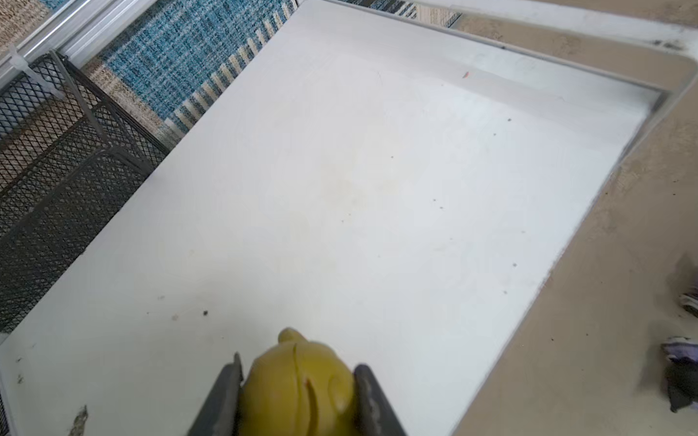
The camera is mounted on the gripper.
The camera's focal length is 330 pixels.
In camera coordinates, the shelf at <359, 167> has a depth of 0.162 m.
Along the camera's viewing axis, pixel <519, 407> is 0.402 m out.
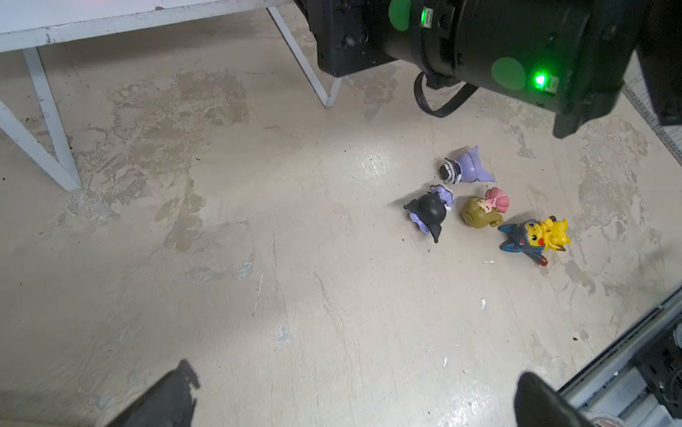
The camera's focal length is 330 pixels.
In camera coordinates, the blond doll at <482, 209> has a depth of 0.384 m.
Along the camera's viewing axis, pixel <319, 292> is 0.342 m out.
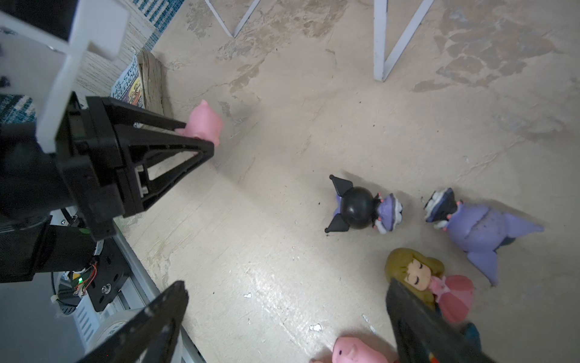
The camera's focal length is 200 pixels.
In camera coordinates, the blond doll at <420, 276> has a depth of 0.154 m.
Along the camera's viewing axis, pixel <297, 268> is 0.220 m out.
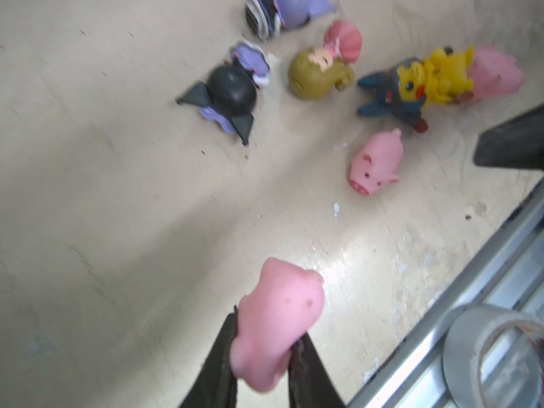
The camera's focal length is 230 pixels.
In camera coordinates, the pink pig at <280, 310> has a depth of 0.073 m.
Along the camera's viewing axis, pixel <215, 190> is 0.174 m out.
